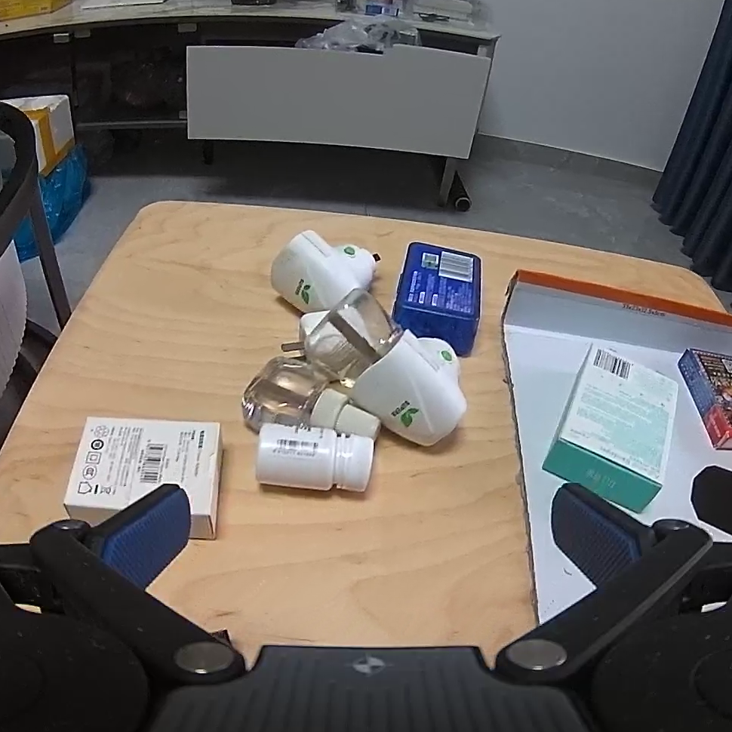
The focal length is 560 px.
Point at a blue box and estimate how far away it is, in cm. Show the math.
Pixel: (438, 295)
Endpoints: (396, 289), (480, 307)
Apparent size = √((480 - 396)² + (307 - 289)²) = 86 px
Real size ≈ 5.8 cm
Distance from the camera = focal length · real size / apparent size = 560 · 5.8 / 86 = 37.8 cm
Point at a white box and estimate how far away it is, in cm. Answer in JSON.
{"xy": [143, 474], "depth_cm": 25.8}
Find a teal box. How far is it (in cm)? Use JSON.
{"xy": [613, 431], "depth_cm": 30.6}
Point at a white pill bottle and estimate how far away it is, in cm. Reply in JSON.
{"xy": [315, 459], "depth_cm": 27.6}
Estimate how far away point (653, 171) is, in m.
1.607
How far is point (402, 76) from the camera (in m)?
0.998
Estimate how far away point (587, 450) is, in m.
0.295
